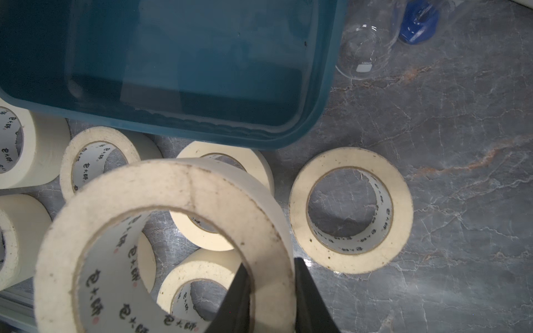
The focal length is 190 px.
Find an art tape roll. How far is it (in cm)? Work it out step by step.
Location: (356, 254)
Endpoints: (289, 210), (413, 210)
Span in pixels = 413 - 289 = 124 px
True span ≈ 11.4 cm
Distance from the camera = focal length × true span / span in pixels = 190 × 11.4 / 124 = 17.5 cm
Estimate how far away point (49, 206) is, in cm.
27.8
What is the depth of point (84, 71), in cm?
25.9
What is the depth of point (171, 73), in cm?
24.3
